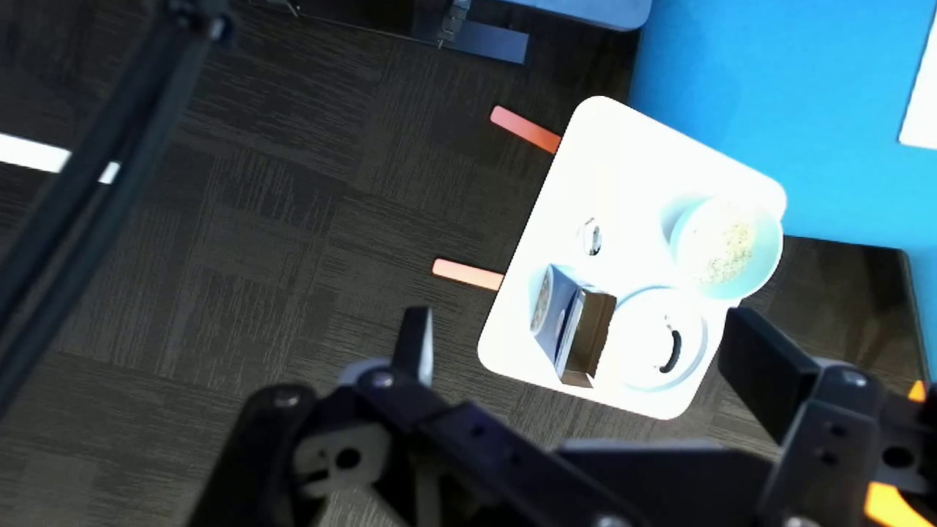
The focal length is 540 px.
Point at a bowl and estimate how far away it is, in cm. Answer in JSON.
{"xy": [766, 255], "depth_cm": 73.5}
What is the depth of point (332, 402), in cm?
11.5
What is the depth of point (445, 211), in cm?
134.1
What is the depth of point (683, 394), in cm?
83.9
